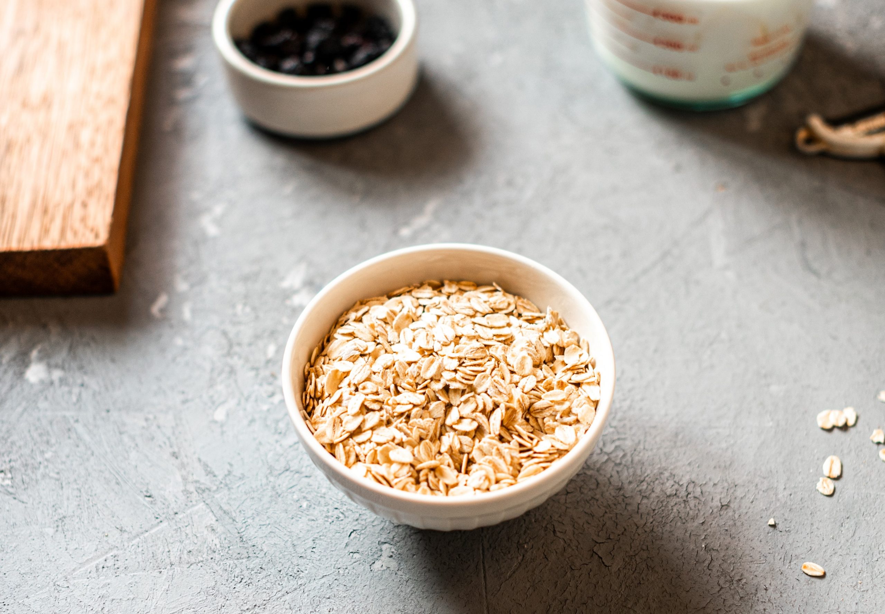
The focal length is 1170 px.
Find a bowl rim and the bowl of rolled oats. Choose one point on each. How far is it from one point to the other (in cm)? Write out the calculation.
Bowl rim: at (448, 501), depth: about 38.6 cm
Bowl of rolled oats: at (449, 384), depth: about 42.1 cm
Gap across the image: about 3.6 cm
Depth gap = 42.1 - 38.6 = 3.5 cm
Distance = sqrt(gap across the image^2 + depth gap^2) = sqrt(3.6^2 + 3.5^2) = 5.0 cm
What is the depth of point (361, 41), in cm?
59.7
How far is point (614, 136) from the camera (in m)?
0.588
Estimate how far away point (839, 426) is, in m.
0.477
